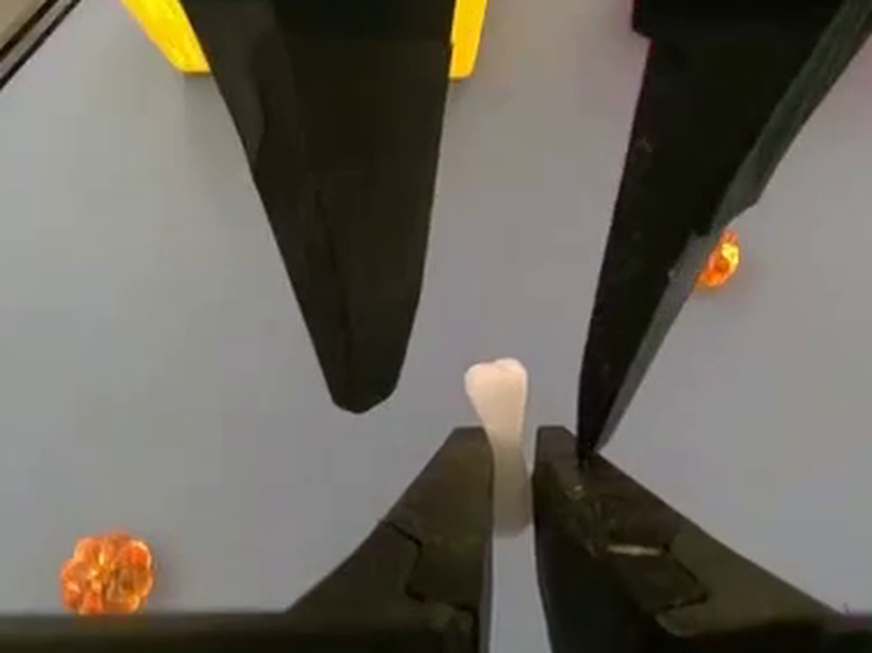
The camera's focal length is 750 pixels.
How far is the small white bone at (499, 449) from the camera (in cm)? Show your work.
Real span ≈ 2.5 cm
Opposite edges: (495, 361), (503, 534)
Apparent span = √((503 − 495)² + (534 − 361)²) = 173 px
Depth = focal length × real span ÷ apparent span = 750 × 2.5 ÷ 173 = 10.8 cm
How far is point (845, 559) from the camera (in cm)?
19.6
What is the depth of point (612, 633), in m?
0.071
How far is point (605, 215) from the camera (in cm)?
26.2
